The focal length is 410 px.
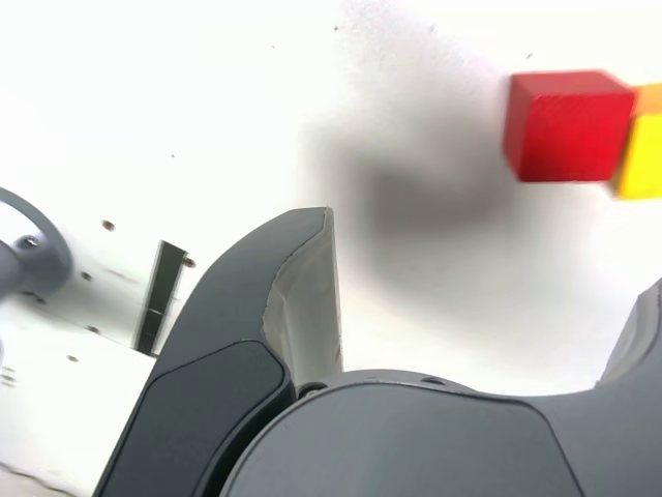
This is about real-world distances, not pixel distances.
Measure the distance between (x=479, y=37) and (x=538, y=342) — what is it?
0.710 ft

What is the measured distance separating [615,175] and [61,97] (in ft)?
1.015

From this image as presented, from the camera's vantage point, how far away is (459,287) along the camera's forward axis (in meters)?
0.278

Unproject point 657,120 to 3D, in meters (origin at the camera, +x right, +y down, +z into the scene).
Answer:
(0.140, -0.055, 0.170)

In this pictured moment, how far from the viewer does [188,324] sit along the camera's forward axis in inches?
3.27

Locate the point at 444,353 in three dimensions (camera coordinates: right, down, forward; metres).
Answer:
(0.092, 0.083, 0.319)

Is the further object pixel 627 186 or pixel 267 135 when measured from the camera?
pixel 267 135

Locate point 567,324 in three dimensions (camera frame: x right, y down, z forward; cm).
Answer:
(16.9, 5.3, 28.3)

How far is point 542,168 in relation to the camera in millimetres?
186

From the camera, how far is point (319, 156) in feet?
0.781

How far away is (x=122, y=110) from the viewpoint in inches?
9.44

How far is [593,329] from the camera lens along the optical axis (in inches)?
11.09

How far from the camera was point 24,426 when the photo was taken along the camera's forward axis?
52.0 centimetres

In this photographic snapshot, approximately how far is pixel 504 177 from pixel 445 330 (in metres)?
0.128

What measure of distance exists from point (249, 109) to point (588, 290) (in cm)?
24.3

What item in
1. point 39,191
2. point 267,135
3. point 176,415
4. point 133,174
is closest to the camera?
point 176,415

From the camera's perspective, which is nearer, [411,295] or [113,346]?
[411,295]

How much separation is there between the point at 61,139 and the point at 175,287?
0.425 ft

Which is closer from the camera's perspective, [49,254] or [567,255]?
[567,255]

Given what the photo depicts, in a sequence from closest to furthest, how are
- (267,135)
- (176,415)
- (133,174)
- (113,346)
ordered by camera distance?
1. (176,415)
2. (267,135)
3. (133,174)
4. (113,346)

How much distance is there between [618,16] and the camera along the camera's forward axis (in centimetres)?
17.7

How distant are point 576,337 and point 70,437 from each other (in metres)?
0.592

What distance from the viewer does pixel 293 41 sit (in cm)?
20.4
